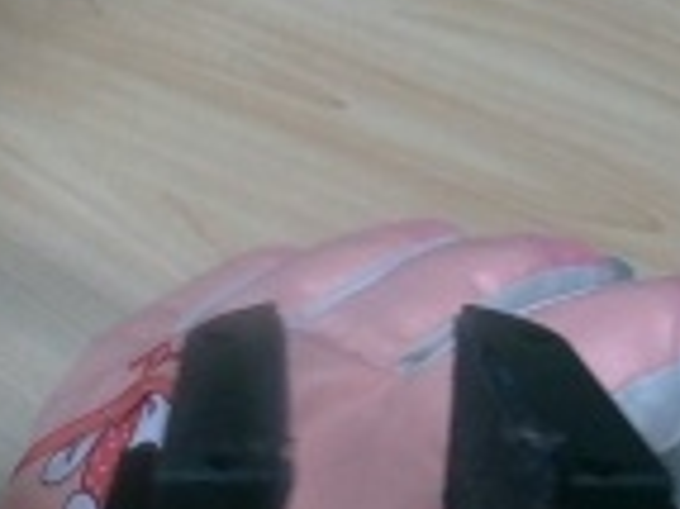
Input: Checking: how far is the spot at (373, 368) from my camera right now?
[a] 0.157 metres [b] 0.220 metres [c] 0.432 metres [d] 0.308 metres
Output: a
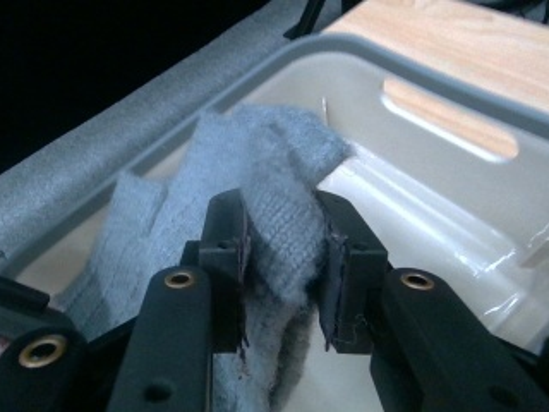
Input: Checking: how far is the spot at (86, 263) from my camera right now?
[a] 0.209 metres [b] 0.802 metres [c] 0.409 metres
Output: a
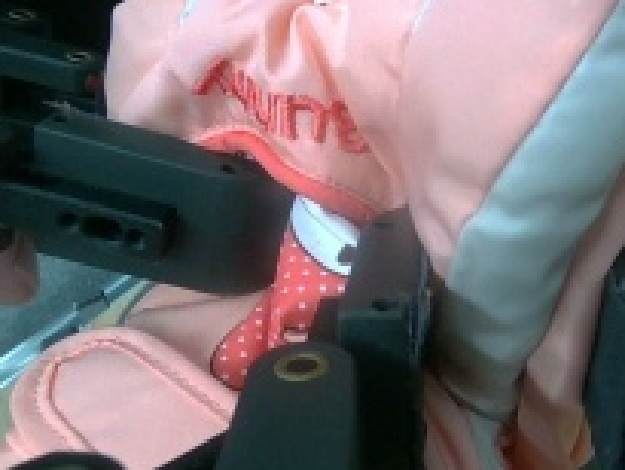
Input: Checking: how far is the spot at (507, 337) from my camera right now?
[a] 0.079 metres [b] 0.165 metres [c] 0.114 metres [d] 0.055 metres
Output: a
